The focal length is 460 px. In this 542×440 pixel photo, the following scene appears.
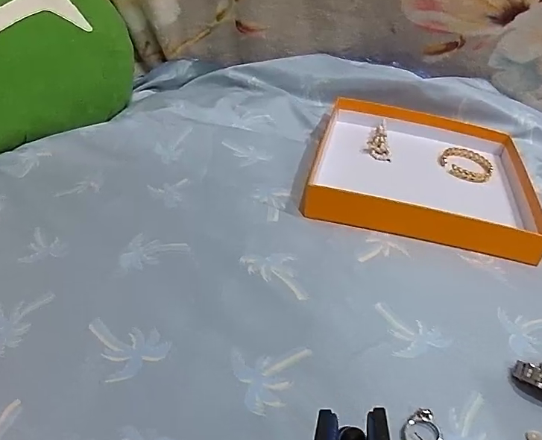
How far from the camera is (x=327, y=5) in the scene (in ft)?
1.800

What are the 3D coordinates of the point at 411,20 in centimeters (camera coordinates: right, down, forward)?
(16.8, -26.6, 53.9)

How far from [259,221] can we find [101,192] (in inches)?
5.49

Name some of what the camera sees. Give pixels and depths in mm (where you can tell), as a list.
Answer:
- gold chain bracelet [467, 164]
- pearl brooch [378, 144]: 473 mm
- green cushion [1, 66]: 434 mm
- orange tray [419, 233]: 347 mm

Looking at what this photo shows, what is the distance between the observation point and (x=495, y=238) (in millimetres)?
333

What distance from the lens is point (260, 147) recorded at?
0.459 meters

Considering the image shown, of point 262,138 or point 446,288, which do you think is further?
point 262,138

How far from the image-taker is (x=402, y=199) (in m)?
0.401

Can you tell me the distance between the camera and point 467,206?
402 millimetres

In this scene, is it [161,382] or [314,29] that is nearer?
[161,382]

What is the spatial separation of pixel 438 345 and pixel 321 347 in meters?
0.072

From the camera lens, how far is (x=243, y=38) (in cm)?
59.2

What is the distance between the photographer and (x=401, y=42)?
563 mm

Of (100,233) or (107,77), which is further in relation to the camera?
(107,77)

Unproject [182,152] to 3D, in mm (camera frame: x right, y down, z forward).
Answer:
(-86, -66, 437)

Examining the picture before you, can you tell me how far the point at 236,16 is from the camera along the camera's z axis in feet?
1.882

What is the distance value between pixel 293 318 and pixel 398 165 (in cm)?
25.0

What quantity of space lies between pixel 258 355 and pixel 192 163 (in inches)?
9.14
